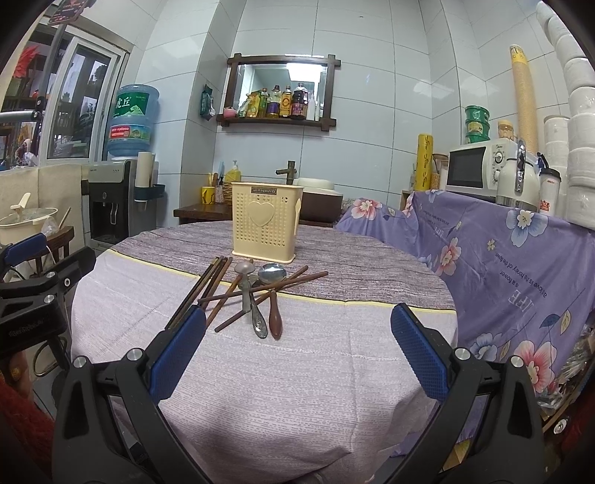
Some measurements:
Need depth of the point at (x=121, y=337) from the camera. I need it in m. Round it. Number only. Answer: 0.18
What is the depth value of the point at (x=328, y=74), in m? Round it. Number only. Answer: 1.21
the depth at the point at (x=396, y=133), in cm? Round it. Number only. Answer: 131
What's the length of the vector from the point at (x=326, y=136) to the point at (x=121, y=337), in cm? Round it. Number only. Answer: 145
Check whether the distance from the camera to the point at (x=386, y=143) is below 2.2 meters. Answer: Yep.
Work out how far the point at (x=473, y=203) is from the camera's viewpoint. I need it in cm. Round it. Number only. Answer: 66
